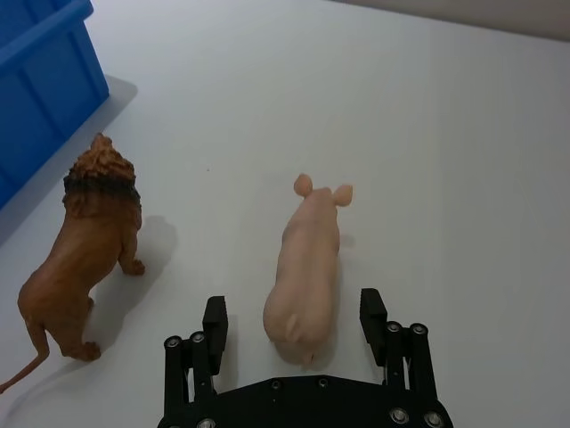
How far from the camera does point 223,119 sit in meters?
0.276

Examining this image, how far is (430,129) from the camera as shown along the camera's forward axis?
0.916 feet

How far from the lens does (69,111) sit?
0.246 meters

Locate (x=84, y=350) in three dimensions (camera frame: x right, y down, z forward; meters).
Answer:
(-0.092, 0.063, 0.162)

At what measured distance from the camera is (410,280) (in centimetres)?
20.3

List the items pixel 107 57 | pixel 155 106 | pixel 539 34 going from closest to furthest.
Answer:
pixel 155 106, pixel 107 57, pixel 539 34

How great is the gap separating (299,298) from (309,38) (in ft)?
0.959

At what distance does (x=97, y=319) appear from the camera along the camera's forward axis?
181mm

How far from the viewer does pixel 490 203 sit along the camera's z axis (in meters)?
0.239

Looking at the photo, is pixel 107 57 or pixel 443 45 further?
pixel 443 45

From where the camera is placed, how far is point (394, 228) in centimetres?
22.4

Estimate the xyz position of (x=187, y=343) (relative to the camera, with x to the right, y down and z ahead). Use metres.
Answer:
(-0.040, 0.054, 0.145)

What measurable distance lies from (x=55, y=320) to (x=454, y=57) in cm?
38.4

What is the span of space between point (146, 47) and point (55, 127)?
0.138 metres

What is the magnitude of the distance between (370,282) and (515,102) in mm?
227

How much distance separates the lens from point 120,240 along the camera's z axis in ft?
0.538

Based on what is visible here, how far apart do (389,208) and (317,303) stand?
10.7 centimetres

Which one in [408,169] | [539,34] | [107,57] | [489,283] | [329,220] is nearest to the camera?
[329,220]

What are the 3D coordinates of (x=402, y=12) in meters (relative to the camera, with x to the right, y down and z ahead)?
(0.136, -0.230, 0.398)

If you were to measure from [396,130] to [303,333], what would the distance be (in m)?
0.192

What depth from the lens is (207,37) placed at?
344 mm

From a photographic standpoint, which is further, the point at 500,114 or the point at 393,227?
the point at 500,114

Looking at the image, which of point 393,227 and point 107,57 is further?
point 107,57
